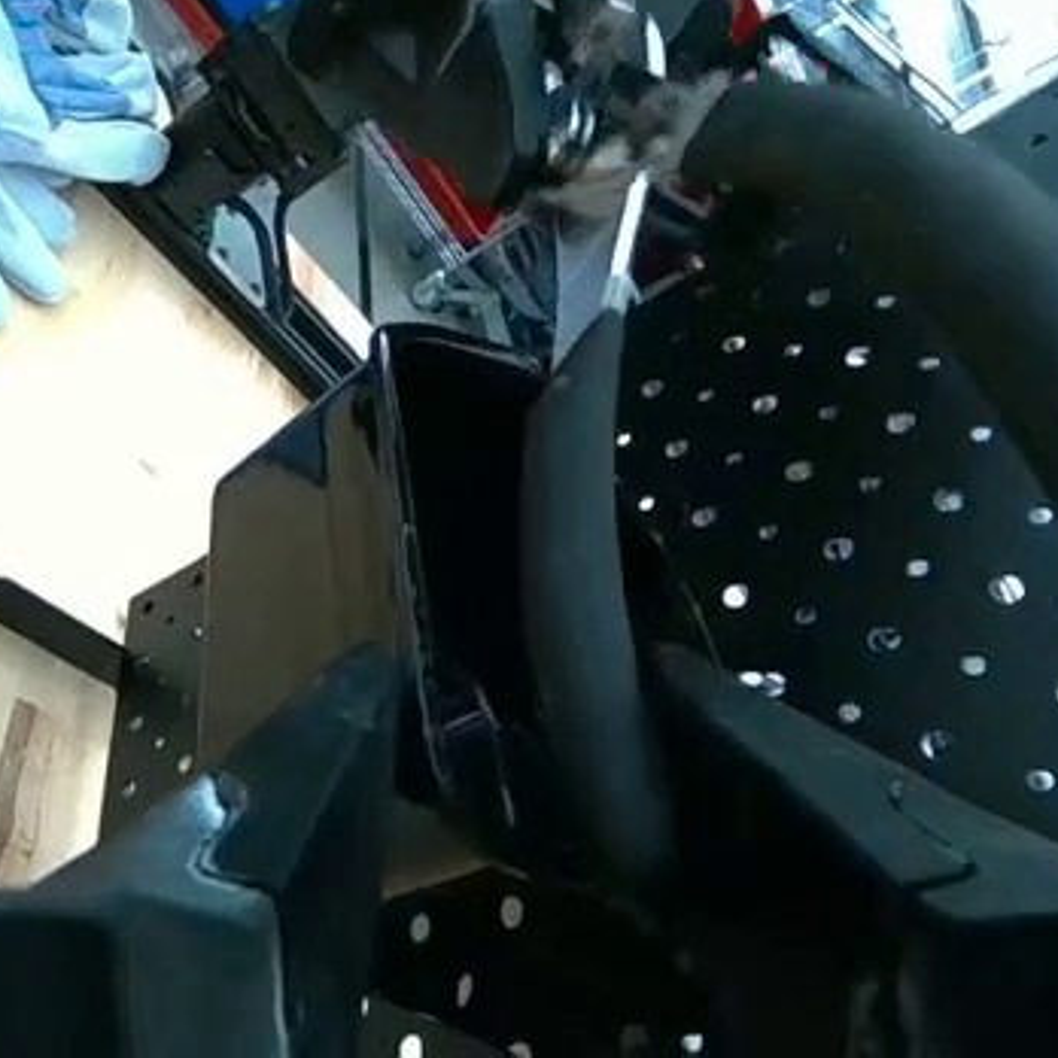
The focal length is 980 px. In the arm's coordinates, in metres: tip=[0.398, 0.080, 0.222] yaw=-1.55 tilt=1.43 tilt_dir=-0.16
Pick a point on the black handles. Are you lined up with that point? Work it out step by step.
Black handles: pixel (576, 633)
Spot straight below the gripper: (463, 711)
Offset right in the image ≈ -0.010 m, ignoring height (the point only appears right of the landing spot because of the viewpoint)
Offset up in the image ≈ -0.010 m, ignoring height (the point only appears above the landing spot because of the viewpoint)
Image right, in the arm's axes = (cos(yaw), sin(yaw)) = (cos(-1.55), sin(-1.55)) = (0.021, -1.000)
Image up, in the arm's axes = (-sin(yaw), cos(yaw)) = (1.000, 0.021)
Move = offset right · image right + offset up · image up = -0.010 · (0.021, -1.000) + (-0.010) · (1.000, 0.021) = (-0.010, 0.010) m
Goal = tip + move = (0.398, 0.080) + (-0.010, 0.010) = (0.388, 0.090) m
Distance to move = √((-0.010)² + 0.010²) = 0.014 m
Lined up (within 0.02 m)? 0.014 < 0.02, so yes
